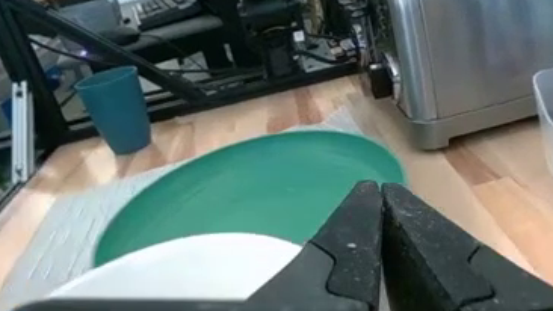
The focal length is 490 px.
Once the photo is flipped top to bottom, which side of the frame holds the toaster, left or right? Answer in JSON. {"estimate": "right"}
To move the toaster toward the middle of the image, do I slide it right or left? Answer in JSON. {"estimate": "left"}
